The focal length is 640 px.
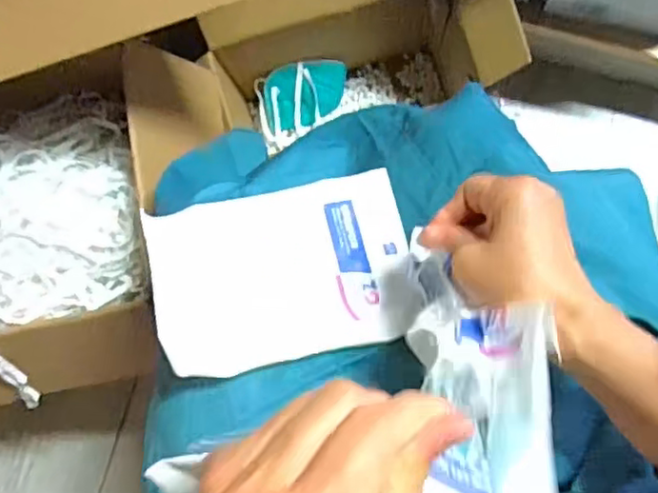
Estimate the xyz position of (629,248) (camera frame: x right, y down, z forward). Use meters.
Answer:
(0.221, 0.002, 0.453)

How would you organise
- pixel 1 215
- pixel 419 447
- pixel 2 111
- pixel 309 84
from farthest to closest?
pixel 309 84, pixel 2 111, pixel 1 215, pixel 419 447

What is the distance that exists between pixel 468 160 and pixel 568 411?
0.616 ft

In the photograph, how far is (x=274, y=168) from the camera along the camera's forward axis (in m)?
0.547

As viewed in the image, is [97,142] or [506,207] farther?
[97,142]

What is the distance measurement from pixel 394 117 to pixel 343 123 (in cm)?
5.1

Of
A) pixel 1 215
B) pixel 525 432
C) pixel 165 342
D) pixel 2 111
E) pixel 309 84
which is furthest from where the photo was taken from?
pixel 309 84

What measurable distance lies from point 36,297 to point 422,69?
0.584 m

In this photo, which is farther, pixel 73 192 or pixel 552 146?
pixel 552 146

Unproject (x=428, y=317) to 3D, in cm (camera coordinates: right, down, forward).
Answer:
(6.1, 4.3, 38.5)

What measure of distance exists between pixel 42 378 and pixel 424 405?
0.588 metres

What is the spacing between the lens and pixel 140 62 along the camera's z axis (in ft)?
2.202

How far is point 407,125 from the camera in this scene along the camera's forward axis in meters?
0.517

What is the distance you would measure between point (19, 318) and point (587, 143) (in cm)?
77.6

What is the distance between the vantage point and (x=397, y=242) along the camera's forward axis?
1.557ft

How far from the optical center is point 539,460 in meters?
0.299

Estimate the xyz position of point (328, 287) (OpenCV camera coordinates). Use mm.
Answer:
(0, 30, 470)

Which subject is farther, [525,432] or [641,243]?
[641,243]

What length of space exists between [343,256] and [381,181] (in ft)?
0.221

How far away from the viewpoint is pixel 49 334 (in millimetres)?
685

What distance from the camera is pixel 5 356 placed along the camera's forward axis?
66.1 cm

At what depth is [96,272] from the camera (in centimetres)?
70.1

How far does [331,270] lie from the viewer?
0.476 m
